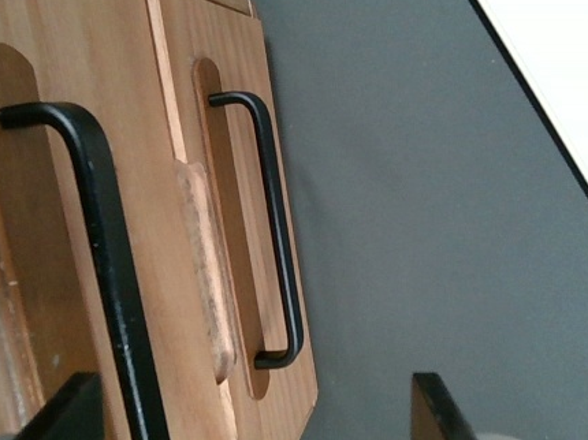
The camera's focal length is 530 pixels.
**Question:** The point at 275,33 farther than the point at 276,249 by?
**Answer:** 0.103 meters.

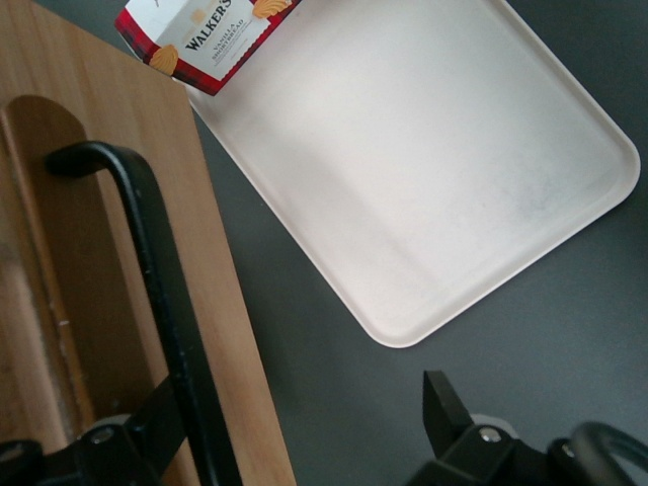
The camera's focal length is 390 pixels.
**Question:** The point at 568,291 farther than the point at 55,32 by?
**Answer:** 0.178 meters.

